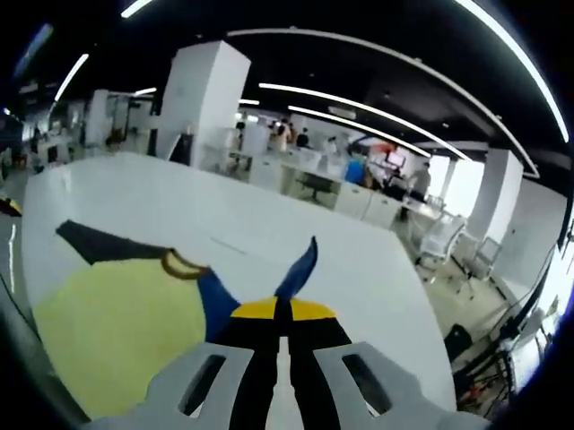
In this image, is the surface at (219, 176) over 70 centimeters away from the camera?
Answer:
yes
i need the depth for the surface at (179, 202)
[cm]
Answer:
That's 69.1 centimeters.
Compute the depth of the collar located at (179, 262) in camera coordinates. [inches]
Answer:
15.8 inches or so.
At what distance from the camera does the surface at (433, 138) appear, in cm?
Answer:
Approximately 387.4 centimeters.
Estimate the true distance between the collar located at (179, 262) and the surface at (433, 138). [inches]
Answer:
About 243.6 inches apart.
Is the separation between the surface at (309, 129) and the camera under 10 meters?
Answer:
yes
